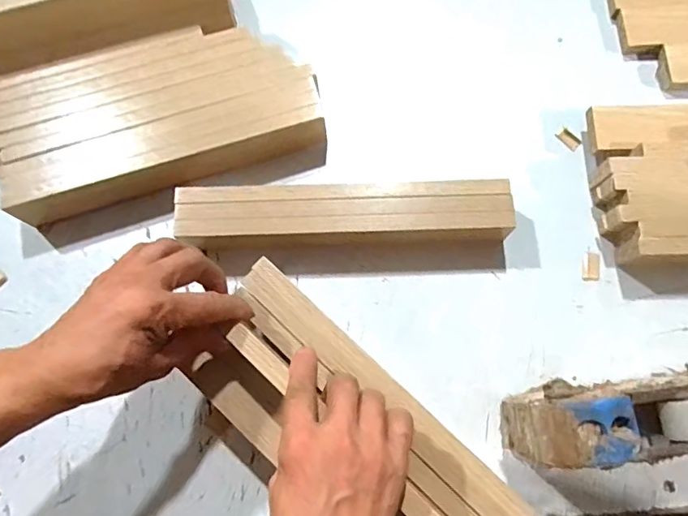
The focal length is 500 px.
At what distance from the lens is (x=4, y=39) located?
0.51 meters

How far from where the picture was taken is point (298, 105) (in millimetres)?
485

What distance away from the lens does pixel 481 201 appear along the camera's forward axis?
450 mm

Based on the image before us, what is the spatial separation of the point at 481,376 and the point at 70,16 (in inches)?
20.33

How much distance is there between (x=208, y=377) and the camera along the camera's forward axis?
42.2 centimetres

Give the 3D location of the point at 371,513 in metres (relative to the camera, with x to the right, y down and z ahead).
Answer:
(0.017, 0.151, 0.295)

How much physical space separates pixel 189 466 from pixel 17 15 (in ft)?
1.47

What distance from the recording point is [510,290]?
1.518ft

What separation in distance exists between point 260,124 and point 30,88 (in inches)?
9.36

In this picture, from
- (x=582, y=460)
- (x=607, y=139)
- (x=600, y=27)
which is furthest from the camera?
(x=600, y=27)

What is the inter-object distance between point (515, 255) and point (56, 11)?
49.7cm

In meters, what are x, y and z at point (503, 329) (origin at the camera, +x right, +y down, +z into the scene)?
(0.147, 0.066, 0.454)

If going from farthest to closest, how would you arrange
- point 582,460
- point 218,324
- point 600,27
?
point 600,27, point 218,324, point 582,460

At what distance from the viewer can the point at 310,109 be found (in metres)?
0.49

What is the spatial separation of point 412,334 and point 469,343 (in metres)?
0.05

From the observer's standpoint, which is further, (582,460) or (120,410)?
(120,410)

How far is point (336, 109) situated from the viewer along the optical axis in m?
0.50

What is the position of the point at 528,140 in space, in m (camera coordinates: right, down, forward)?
(0.193, -0.123, 0.515)

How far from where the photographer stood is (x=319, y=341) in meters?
0.41

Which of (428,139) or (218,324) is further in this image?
(428,139)

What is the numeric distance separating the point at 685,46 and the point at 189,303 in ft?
1.83

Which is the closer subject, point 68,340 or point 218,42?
point 68,340

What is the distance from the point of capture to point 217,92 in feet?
1.59
